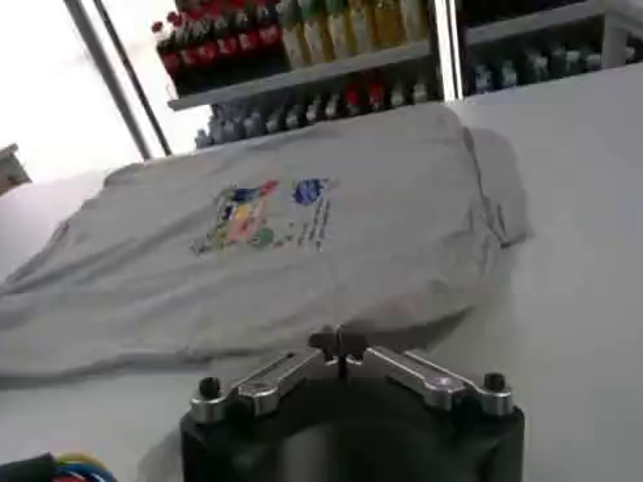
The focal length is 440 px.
Query: The grey T-shirt near [296, 248] vs the point at [180, 339]: is the first one farther from the camera? (yes/no)
Result: Yes
Query: Who is nearer to the camera, the point at [495, 354] or the point at [520, 257]?
Result: It looks like the point at [495, 354] is nearer.
Query: Depth to the point at [18, 108], please.
Result: That's 2.439 m.
Query: Compute the depth of the point at [470, 307] in camera coordinates.
Result: It's about 0.293 m away.
Query: Camera distance of the point at [440, 79]?
Result: It's roughly 1.209 m from the lens.
Query: Give me the depth of the point at [267, 244].
Result: Depth: 0.430 m.
Query: What's the straight distance from the point at [440, 79] over to the grey T-shirt near [296, 248]?
Result: approx 0.987 m
